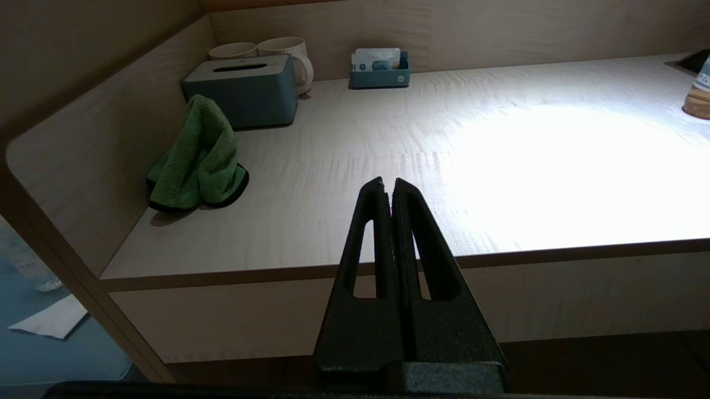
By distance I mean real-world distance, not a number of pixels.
- the spot at (304,311) / the spot at (5,124) distance: 31 cm.
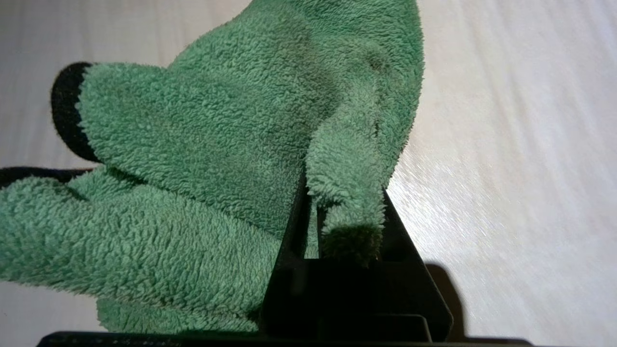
- the spot at (26,306) / the spot at (36,35) distance: 16 cm.
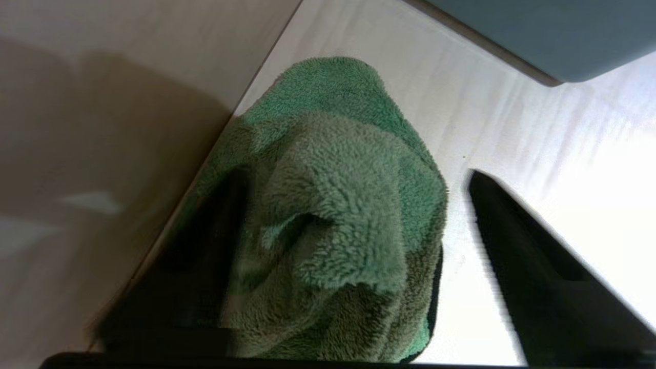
- the spot at (101,152) / the spot at (498,347) distance: 24 cm.
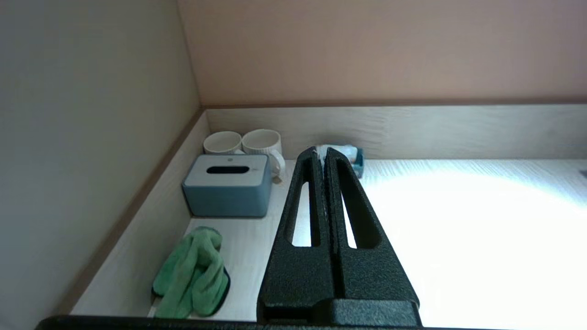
- the spot at (435,142) / the spot at (295,108) distance: 36 cm.
